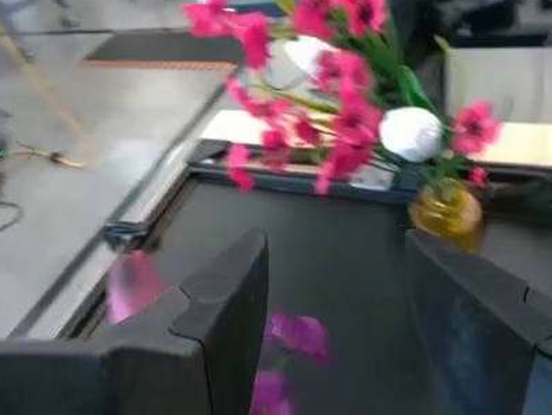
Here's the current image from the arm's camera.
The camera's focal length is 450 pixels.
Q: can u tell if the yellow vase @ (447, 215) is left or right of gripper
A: Right
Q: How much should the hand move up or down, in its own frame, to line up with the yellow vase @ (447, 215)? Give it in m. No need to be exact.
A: Down by 0.16 m
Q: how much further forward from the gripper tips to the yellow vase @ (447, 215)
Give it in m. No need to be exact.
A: About 0.34 m
